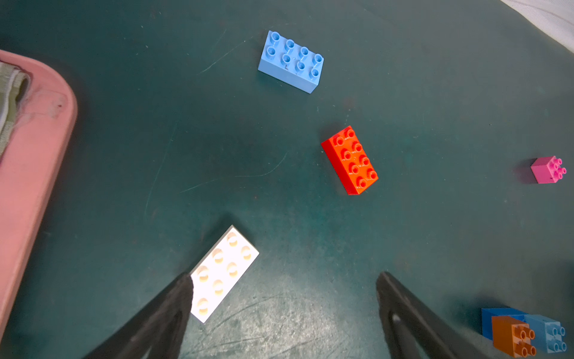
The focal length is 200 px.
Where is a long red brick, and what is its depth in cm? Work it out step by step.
Location: (349, 159)
Edges: (335, 134), (365, 189)
Size in pixels = sqrt((365 - 335)**2 + (189 - 134)**2) = 63 px
Real size ~ 6.1 cm
Distance = focal length * real size / size in pixels = 200 * 6.1 / 63 = 19.4 cm
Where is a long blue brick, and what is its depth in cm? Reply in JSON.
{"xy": [290, 62], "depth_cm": 19.9}
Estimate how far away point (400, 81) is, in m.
0.267
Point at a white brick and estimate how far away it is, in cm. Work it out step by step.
Location: (223, 273)
Edges: (200, 260), (233, 286)
Size in pixels = sqrt((233 - 200)**2 + (286 - 260)**2) = 42 px
Real size ~ 3.2 cm
Distance = focal length * real size / size in pixels = 200 * 3.2 / 42 = 15.2 cm
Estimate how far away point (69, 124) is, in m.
0.149
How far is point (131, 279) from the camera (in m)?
0.158
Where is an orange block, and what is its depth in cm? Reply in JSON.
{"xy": [512, 336], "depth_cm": 22.1}
